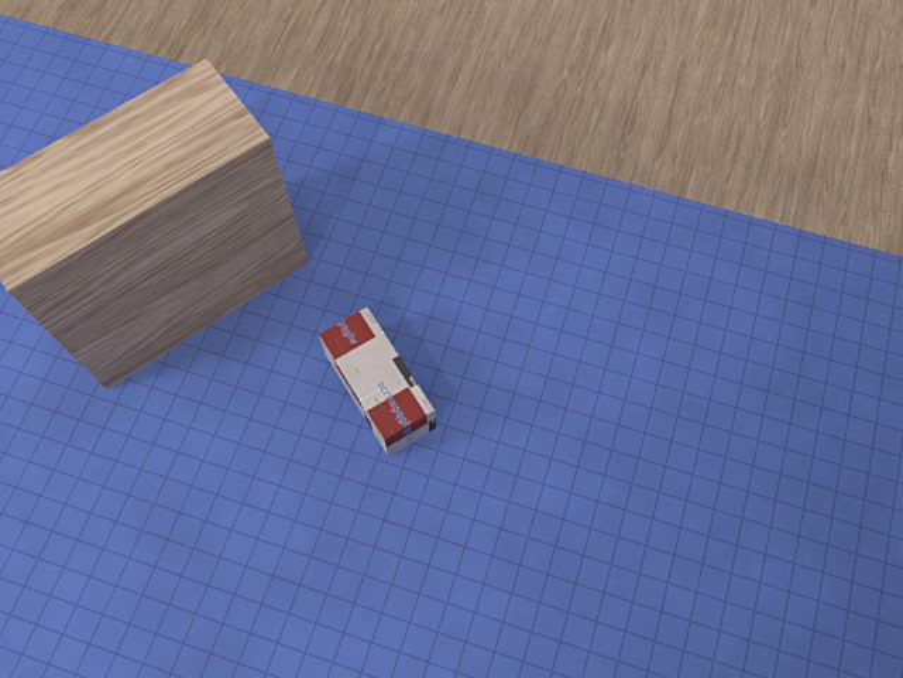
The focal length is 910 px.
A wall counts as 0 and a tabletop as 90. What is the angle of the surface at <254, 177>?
About 0°
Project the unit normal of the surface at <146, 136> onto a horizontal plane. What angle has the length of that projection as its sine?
About 0°
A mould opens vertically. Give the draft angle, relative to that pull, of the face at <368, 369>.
About 90°
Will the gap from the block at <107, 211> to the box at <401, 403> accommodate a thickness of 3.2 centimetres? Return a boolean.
True
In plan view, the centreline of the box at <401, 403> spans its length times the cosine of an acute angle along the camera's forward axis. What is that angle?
About 31°
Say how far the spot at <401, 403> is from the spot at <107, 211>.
About 20.5 centimetres
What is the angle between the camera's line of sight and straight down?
About 24°
